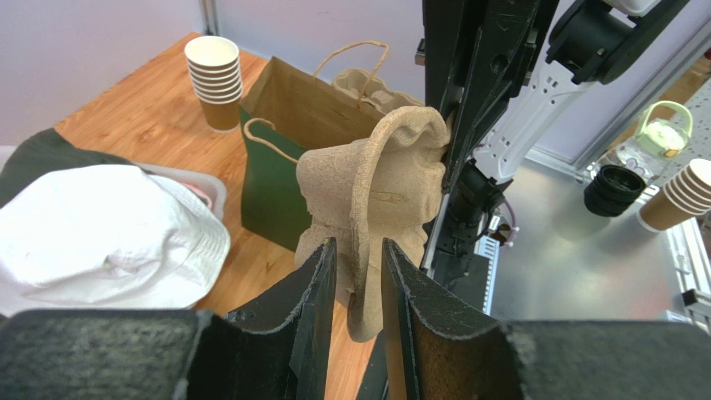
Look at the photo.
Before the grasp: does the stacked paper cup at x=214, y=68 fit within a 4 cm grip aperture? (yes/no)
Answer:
No.
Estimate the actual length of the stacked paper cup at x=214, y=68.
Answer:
18.2 cm.
